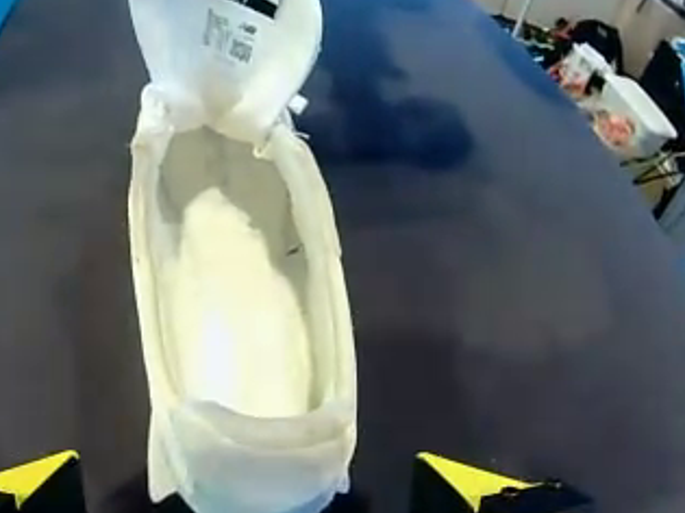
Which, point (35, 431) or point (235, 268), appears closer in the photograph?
point (35, 431)

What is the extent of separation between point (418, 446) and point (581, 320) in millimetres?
159

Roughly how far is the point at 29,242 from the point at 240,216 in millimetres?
136

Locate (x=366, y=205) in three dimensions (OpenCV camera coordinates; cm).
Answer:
(1.6, -3.4, 30.7)

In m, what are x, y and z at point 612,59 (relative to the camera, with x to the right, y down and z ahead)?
(1.578, -1.104, 2.110)

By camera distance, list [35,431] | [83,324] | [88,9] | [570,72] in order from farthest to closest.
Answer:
[570,72], [88,9], [83,324], [35,431]

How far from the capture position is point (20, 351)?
19.9 centimetres

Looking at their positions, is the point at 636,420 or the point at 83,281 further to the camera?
the point at 636,420

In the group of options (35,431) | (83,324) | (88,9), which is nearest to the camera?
(35,431)

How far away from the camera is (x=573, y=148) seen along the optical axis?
1.372 ft

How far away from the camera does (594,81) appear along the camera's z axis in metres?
2.137

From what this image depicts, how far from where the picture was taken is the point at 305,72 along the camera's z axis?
6.19 inches

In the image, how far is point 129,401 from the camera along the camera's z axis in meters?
0.202

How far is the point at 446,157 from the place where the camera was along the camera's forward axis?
35.6 centimetres

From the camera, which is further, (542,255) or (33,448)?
(542,255)

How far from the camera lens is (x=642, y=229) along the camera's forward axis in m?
0.376

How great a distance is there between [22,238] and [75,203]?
4.2 centimetres

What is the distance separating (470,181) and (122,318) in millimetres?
265

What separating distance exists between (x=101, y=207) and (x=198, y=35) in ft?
0.493

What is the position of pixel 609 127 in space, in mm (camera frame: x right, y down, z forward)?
(1275, -605, 1832)

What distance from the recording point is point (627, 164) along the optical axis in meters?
1.905

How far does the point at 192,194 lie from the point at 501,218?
0.219 metres

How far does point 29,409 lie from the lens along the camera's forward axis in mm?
183
